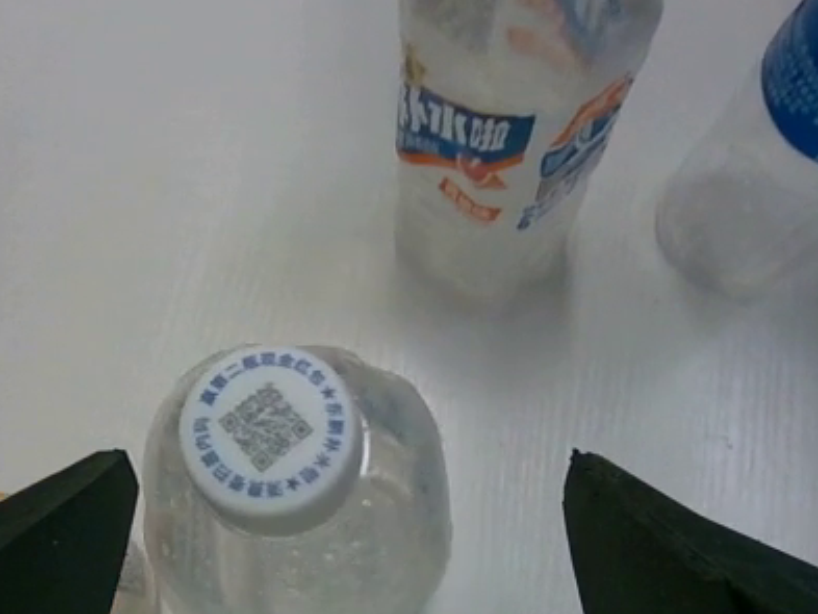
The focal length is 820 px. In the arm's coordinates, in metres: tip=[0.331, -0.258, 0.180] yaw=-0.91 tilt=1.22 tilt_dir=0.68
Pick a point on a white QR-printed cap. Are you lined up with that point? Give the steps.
White QR-printed cap: at (271, 417)
Spot straight below the gripper: (341, 477)
Error right in the picture ≈ -0.008 m
Error up in the picture ≈ 0.004 m
Picture right, in the arm's axes = (cos(yaw), sin(yaw)) = (cos(-0.91), sin(-0.91)) = (0.614, -0.790)
Picture up, in the arm's axes = (-sin(yaw), cos(yaw)) = (0.790, 0.614)
Move = error right · picture right + error up · picture up = -0.008 · (0.614, -0.790) + 0.004 · (0.790, 0.614) = (-0.002, 0.009) m
New position = tip + move = (0.331, -0.258) + (-0.002, 0.009) = (0.329, -0.249) m
Distance to move = √((-0.002)² + 0.009²) = 0.009 m
Lined up (within 0.02 m)? 0.009 < 0.02, so yes
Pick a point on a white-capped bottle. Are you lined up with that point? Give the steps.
White-capped bottle: at (529, 11)
Spot straight below the gripper: (341, 477)
Error right in the picture ≈ 0.045 m
Error up in the picture ≈ 0.118 m
Picture right, in the arm's axes = (cos(yaw), sin(yaw)) = (cos(-0.91), sin(-0.91)) = (0.614, -0.790)
Picture up, in the arm's axes = (-sin(yaw), cos(yaw)) = (0.790, 0.614)
Move = error right · picture right + error up · picture up = 0.045 · (0.614, -0.790) + 0.118 · (0.790, 0.614) = (0.121, 0.037) m
New position = tip + move = (0.331, -0.258) + (0.121, 0.037) = (0.452, -0.221) m
Distance to move = √(0.121² + 0.037²) = 0.127 m
Lined up (within 0.02 m)? 0.127 ≥ 0.02, so no
